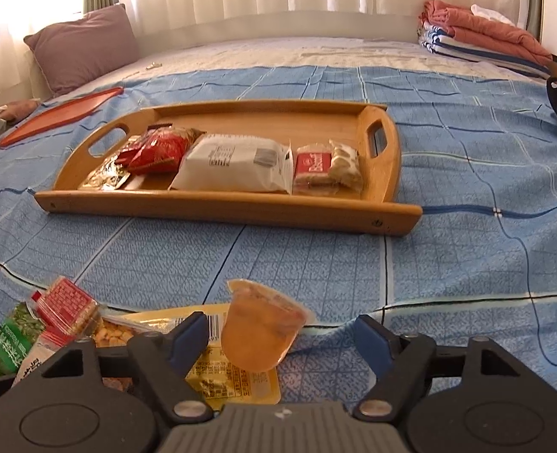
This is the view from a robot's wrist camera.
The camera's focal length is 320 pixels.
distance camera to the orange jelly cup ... 13 centimeters
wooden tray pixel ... [219, 212]
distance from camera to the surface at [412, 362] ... 7 centimeters
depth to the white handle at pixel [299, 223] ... no white handle in view
